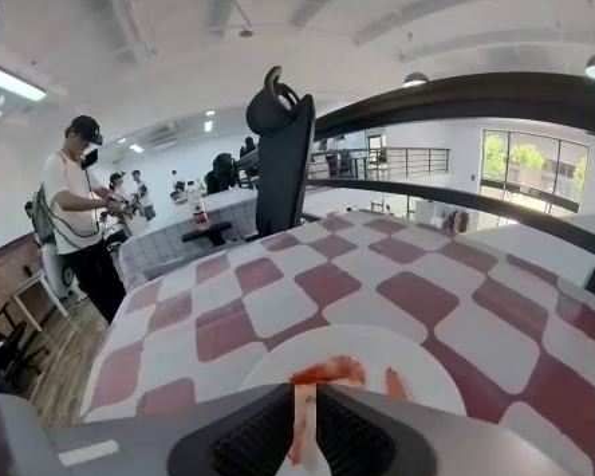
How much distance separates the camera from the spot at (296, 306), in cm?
About 22 centimeters from the camera.

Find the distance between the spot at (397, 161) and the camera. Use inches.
Maybe 195 inches.

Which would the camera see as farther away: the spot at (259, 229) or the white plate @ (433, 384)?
It's the spot at (259, 229).

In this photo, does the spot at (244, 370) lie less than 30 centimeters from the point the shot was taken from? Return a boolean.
true

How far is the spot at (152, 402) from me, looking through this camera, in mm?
About 119 millimeters.

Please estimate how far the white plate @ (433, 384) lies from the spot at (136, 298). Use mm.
Roughly 443 millimeters in a straight line.

